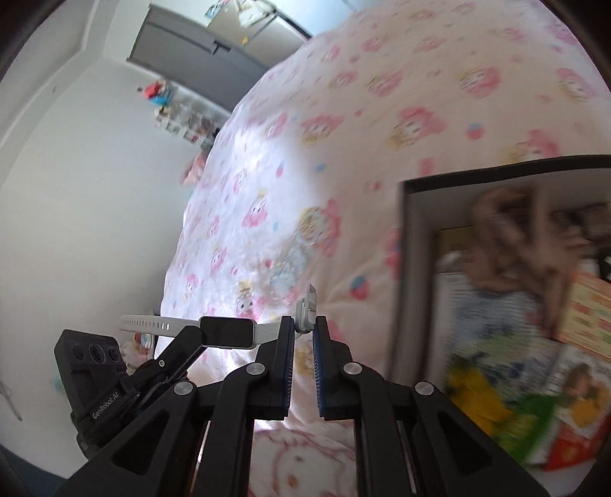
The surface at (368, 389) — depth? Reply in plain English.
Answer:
The camera sees the surface at (368, 389) at a depth of 6.6 cm.
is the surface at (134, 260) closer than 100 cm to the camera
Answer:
no
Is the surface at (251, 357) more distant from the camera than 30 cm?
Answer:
yes
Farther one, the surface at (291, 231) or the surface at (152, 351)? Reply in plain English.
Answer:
Of the surface at (291, 231) and the surface at (152, 351), the camera is farther from the surface at (152, 351).
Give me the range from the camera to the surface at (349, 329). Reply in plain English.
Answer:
The distance between the camera and the surface at (349, 329) comes out to 26.9 cm.
